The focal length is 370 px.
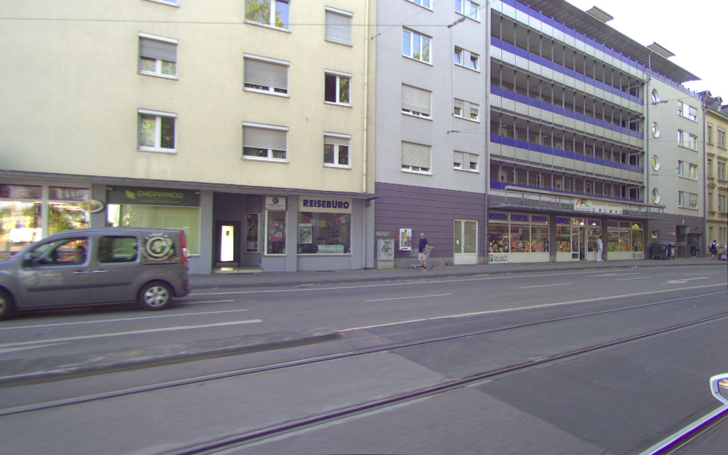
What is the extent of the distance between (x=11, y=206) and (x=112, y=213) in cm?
764

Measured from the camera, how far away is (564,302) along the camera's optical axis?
28.1 ft

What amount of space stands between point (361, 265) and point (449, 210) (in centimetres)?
601

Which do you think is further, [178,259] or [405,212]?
[405,212]

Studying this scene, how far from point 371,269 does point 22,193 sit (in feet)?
41.5

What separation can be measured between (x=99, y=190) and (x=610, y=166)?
32.5 m

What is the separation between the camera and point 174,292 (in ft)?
27.6

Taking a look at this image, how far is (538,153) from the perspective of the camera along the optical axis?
24290mm

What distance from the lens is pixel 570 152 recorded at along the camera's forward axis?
26.2 metres

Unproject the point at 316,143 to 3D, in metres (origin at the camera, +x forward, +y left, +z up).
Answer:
(16.47, 2.25, 3.66)

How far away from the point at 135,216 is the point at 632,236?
35.7 metres

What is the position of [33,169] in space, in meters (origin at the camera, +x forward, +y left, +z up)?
(11.45, 10.23, 1.80)

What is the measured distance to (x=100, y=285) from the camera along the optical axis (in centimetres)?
770

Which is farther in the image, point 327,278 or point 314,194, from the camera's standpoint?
point 314,194

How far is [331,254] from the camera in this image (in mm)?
16806

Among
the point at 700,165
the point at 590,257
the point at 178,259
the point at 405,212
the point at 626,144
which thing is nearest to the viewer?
the point at 178,259

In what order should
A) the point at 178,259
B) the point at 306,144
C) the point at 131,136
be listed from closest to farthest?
the point at 178,259
the point at 131,136
the point at 306,144

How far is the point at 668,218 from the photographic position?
34.0 m

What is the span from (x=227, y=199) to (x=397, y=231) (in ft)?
26.9

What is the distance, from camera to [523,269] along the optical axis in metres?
19.0

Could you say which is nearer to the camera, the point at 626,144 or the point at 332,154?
the point at 332,154

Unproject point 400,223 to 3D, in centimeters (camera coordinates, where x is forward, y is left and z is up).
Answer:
(1830, -166, 34)

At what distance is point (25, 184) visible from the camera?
12608 millimetres
